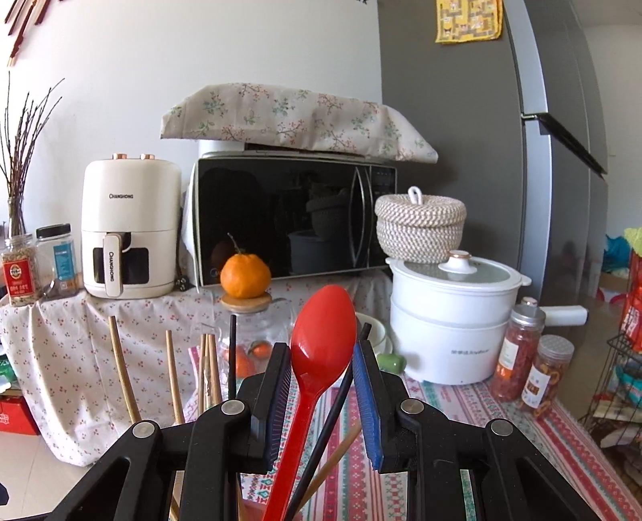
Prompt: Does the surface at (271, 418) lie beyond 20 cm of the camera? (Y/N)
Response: N

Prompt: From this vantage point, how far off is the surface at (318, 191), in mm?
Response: 611 mm

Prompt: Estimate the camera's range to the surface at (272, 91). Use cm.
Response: 49.7 cm

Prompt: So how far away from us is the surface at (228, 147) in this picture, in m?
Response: 0.496 m

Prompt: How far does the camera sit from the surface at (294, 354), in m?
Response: 0.119 m

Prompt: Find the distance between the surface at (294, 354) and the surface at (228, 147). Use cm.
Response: 48.7 cm

